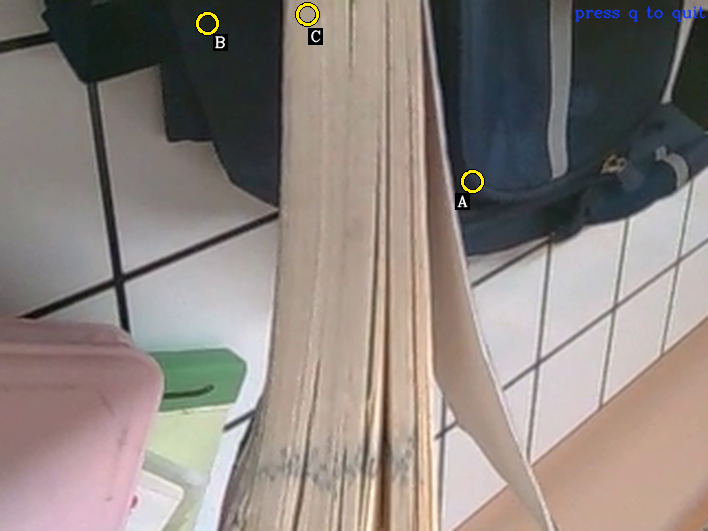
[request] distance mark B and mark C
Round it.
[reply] Roughly 24 cm
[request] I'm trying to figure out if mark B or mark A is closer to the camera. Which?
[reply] Mark B
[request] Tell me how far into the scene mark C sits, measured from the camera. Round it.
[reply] Roughly 6 cm
